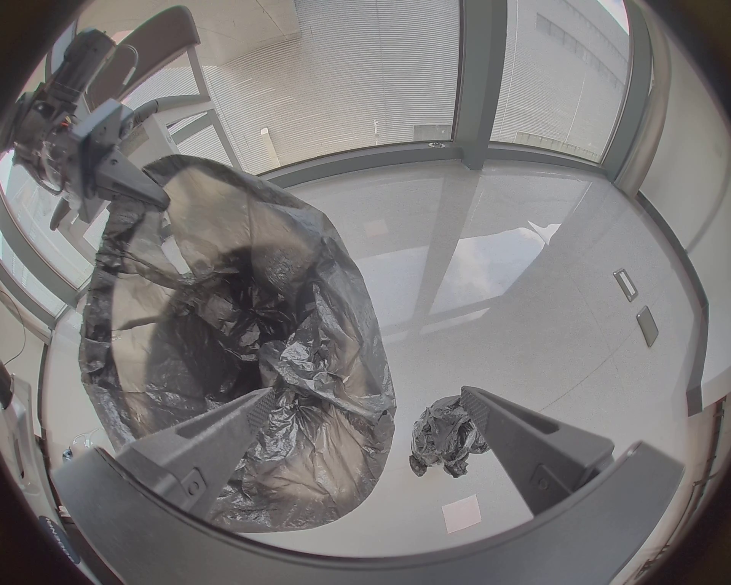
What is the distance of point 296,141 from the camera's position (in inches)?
24.61

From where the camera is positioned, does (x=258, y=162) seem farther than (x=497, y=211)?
Yes

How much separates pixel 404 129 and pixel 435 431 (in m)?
0.95

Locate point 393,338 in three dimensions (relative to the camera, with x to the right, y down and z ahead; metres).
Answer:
(0.054, 0.086, 0.367)

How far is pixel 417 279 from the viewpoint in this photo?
1.404 ft

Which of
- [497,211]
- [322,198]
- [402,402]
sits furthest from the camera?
[322,198]

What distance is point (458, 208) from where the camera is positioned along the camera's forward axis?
54.5 cm

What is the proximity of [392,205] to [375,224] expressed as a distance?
10.6 centimetres

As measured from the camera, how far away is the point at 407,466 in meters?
0.25

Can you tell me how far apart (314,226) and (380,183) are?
2.044 ft

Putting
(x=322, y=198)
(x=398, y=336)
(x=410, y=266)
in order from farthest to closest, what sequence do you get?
1. (x=322, y=198)
2. (x=410, y=266)
3. (x=398, y=336)

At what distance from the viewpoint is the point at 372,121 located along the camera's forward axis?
61.3 cm

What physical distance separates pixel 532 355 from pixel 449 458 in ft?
0.96

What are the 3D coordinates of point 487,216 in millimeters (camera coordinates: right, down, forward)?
(374, -235, 520)

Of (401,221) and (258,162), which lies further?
(258,162)

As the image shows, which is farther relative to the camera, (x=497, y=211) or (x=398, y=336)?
(x=497, y=211)

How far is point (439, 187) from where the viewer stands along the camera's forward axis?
60.9cm

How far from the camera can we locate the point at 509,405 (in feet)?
0.20

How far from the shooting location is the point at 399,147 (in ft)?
2.22

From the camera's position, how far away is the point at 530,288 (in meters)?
0.38

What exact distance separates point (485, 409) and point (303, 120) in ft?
2.92

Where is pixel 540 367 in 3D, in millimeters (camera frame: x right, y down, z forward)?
(350, 149, 295)

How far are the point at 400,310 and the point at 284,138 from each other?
76.3 cm
